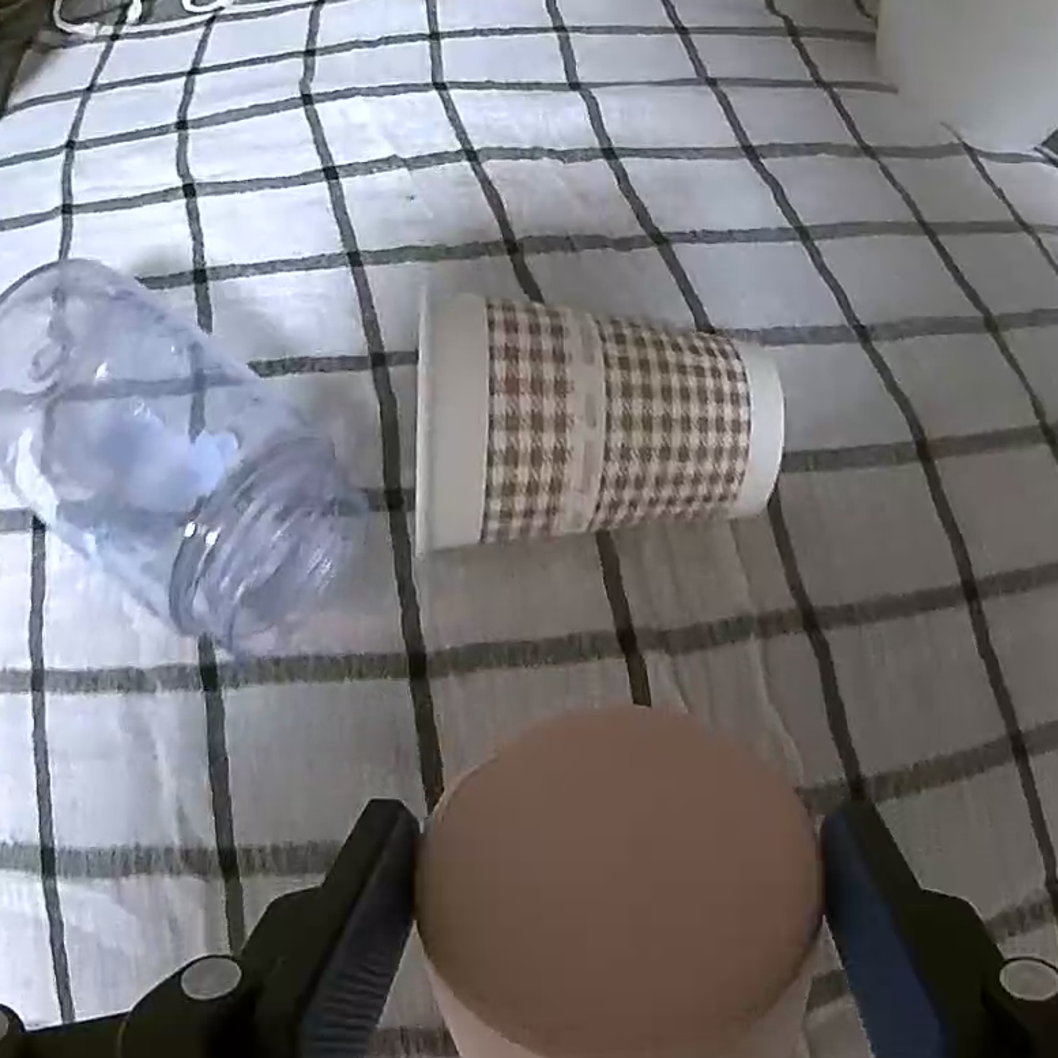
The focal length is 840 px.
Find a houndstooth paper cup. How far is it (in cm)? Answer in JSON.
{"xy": [603, 428], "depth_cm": 19.9}
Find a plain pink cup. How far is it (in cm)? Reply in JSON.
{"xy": [624, 911], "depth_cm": 9.8}
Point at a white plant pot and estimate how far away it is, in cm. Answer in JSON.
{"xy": [1019, 12], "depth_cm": 27.3}
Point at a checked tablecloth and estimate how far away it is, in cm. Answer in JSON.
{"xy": [971, 448], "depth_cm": 27.9}
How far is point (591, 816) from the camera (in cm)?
10.8
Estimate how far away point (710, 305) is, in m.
0.286
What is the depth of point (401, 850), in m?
0.107
